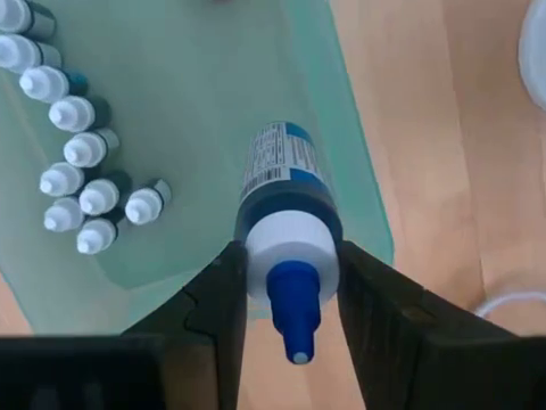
| the spot at pixel (117, 319) range from camera | 10 in. |
| nearer item, the spot at pixel (512, 289) vs the blue food coloring bottle @ (282, 194) | The blue food coloring bottle @ (282, 194). |
| the spot at pixel (215, 186) z-depth | 9 in. |
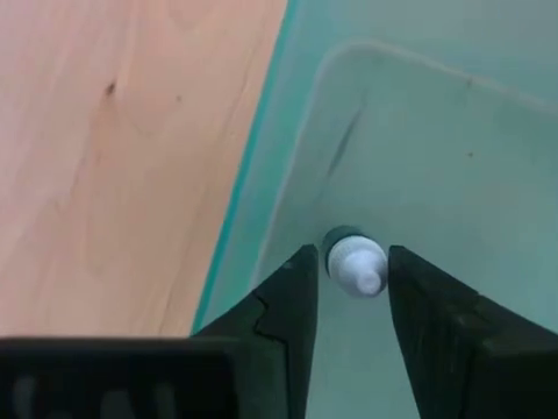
| the white cap @ (355, 267) range from camera | 4 in. |
| nearer item, the spot at pixel (462, 390) vs the spot at pixel (383, 186) | The spot at pixel (462, 390). |
| the spot at pixel (502, 92) z-depth | 5 in. |
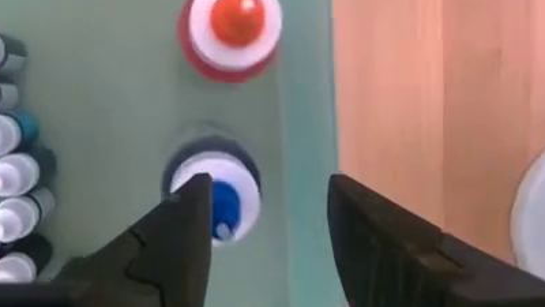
| the red-capped bottle @ (233, 27) range from camera | 5 in. |
| nearer item, the spot at pixel (334, 89) vs the spot at pixel (240, 6) | The spot at pixel (240, 6). |
| the spot at pixel (300, 220) z-depth | 9 in. |
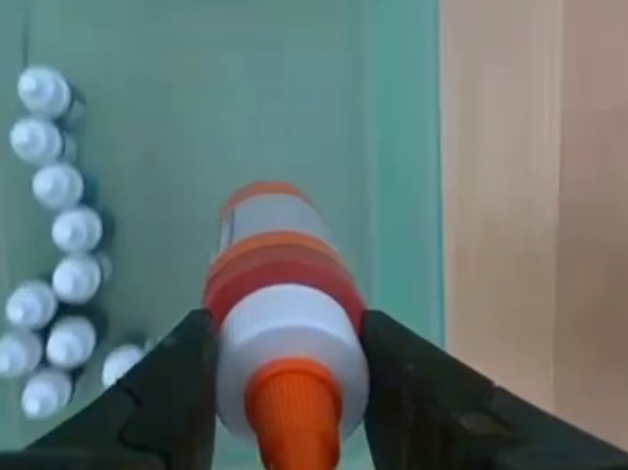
| the orange-red food coloring bottle @ (273, 258) range from camera | 4 in. |
| nearer item, the spot at pixel (591, 299) vs the spot at pixel (112, 329) | The spot at pixel (112, 329). |
| the spot at pixel (595, 371) z-depth | 12 in. |
